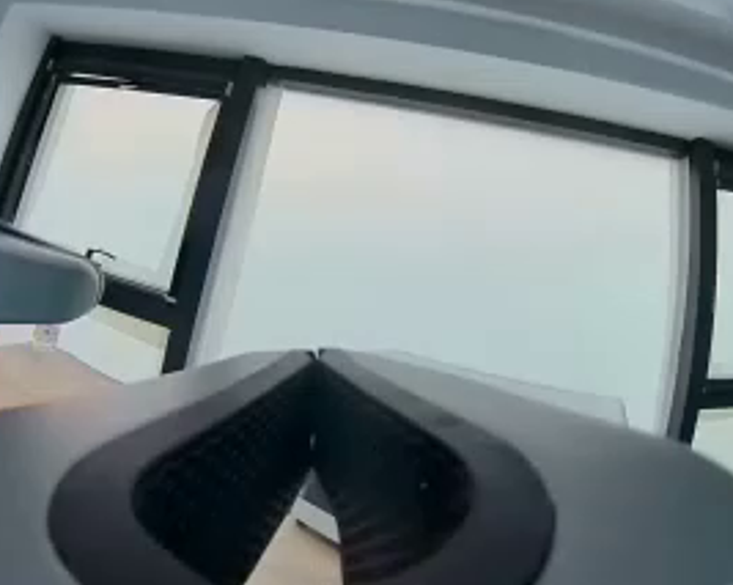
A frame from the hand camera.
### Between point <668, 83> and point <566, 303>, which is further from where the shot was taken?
point <566, 303>

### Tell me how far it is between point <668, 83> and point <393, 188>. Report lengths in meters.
0.94

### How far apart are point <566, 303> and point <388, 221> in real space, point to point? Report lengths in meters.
0.68

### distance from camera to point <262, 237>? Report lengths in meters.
1.35

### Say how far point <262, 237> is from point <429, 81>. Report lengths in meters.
0.77

